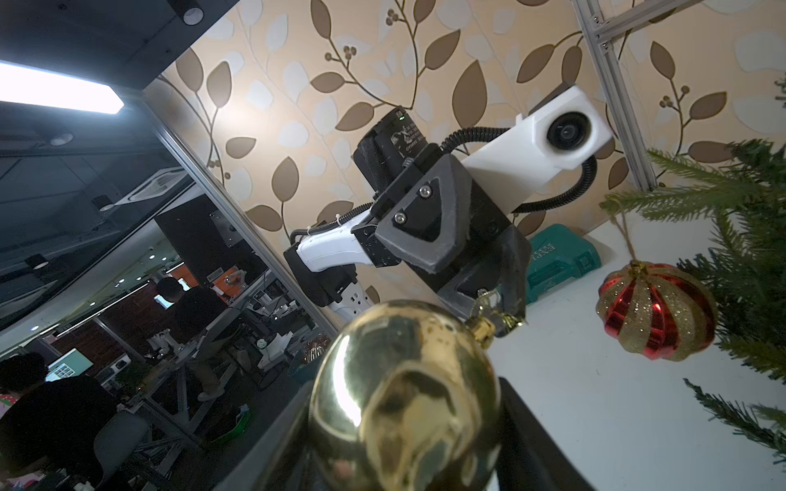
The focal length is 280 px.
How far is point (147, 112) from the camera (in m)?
0.663
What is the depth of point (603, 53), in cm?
69.5
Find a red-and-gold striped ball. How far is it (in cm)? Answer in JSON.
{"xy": [658, 312], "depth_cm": 21.2}
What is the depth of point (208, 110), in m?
0.692
